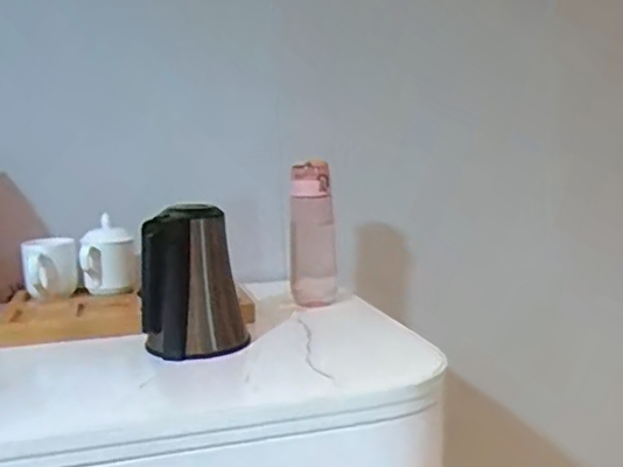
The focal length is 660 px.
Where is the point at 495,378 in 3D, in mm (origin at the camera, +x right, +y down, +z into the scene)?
(466, 368, 1667)

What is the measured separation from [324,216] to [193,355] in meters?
0.356

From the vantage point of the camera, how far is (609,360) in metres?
1.663

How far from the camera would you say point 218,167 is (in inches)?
63.54

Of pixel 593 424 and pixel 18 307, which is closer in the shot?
pixel 18 307

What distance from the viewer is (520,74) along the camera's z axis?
5.137 ft

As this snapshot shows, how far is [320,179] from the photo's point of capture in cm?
102.6

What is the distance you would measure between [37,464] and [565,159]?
1398 mm

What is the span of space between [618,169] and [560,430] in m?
0.665

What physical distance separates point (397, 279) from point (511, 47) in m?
0.626

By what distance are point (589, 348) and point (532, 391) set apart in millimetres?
182

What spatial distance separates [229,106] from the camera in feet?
4.998

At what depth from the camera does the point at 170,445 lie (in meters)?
0.664

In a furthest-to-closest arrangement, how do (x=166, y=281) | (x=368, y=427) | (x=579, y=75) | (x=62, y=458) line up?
(x=579, y=75) > (x=166, y=281) > (x=368, y=427) > (x=62, y=458)

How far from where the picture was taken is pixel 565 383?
5.479 feet

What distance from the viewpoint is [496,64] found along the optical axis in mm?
1602

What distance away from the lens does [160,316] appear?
799 mm

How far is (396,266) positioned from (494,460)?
0.566 m

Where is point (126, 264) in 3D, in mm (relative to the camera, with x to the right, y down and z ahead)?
(-291, 49, 1036)

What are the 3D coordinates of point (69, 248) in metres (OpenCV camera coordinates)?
(-0.372, 0.022, 1.011)

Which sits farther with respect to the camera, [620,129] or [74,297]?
[620,129]

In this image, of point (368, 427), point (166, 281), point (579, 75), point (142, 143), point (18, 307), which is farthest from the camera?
point (579, 75)

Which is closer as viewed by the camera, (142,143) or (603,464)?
(142,143)
